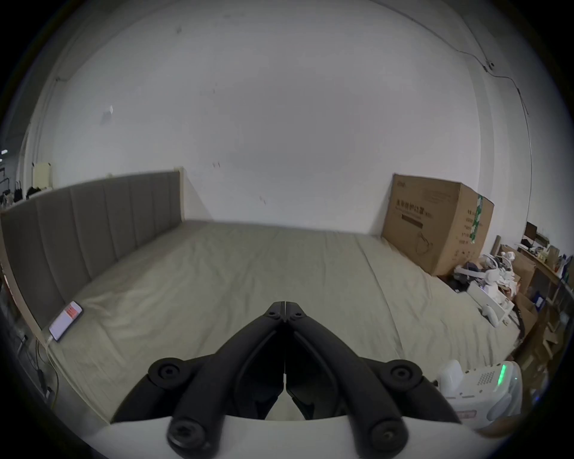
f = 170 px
Q: Depth estimate for the point at x=267, y=274, please.
A: ~58.8 cm.
Q: Report the depth value at the point at x=250, y=147.
A: ~99.5 cm.
Q: please estimate depth for the point at x=294, y=208
A: ~113.9 cm.
Q: Estimate the distance that separates the point at x=294, y=208 and the point at x=389, y=328.
A: ~91.2 cm.
